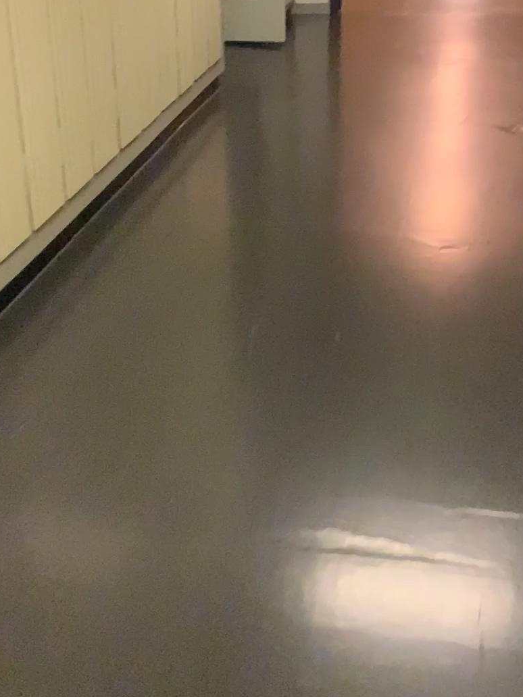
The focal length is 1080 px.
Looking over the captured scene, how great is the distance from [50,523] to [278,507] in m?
0.49

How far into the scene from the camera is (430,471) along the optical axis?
8.21ft

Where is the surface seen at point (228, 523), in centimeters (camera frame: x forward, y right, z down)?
(235, -7, 37)

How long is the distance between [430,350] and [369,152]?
1.87 m

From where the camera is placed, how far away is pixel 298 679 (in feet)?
6.35

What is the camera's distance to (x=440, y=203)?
4.06 metres

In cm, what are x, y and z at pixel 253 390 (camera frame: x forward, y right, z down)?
(285, -2, 11)

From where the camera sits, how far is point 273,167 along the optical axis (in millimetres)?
4520

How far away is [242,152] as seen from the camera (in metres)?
4.74

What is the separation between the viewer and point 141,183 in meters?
4.35

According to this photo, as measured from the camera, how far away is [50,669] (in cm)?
197

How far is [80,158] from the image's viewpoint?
3.80 metres

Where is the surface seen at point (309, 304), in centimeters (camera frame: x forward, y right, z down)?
(329, 14, -13)

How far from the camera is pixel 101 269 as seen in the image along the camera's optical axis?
11.7 ft
